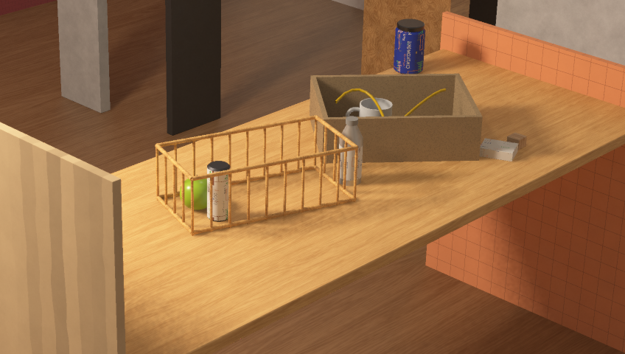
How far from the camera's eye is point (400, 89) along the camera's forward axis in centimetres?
406.8

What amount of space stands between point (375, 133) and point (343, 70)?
8.934 ft

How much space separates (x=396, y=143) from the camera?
381.6 centimetres

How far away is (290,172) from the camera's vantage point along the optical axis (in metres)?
3.747

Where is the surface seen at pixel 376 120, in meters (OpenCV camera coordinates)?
(0.158, -0.140, 3.783)

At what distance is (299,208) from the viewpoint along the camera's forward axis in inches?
140.06

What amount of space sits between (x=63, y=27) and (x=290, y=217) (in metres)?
2.712

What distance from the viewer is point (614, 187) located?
4.317 metres

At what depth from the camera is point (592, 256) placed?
4443 millimetres

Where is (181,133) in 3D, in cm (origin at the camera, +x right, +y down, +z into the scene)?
(-50.0, -16.5, 583.5)

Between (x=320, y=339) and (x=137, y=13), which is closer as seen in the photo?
(x=320, y=339)

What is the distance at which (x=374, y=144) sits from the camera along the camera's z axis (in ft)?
12.500

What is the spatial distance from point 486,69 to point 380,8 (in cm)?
135.7

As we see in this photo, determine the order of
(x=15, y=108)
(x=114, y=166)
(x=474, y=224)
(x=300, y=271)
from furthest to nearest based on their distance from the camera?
(x=15, y=108), (x=114, y=166), (x=474, y=224), (x=300, y=271)

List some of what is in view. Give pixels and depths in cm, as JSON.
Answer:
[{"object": "box", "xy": [498, 150], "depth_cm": 386.4}]

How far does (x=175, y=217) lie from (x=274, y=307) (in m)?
0.457

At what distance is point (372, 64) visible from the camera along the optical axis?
5859mm

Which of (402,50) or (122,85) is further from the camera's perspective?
(122,85)
